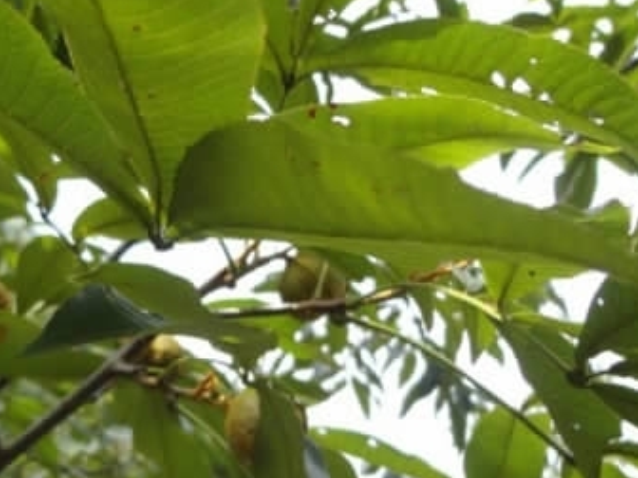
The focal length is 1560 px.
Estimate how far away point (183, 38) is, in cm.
36.5
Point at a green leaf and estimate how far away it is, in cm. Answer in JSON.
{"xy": [369, 205], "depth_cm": 35.3}
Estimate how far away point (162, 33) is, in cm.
36.4
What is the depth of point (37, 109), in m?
0.375
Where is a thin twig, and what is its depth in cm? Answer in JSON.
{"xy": [469, 380], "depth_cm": 47.7}
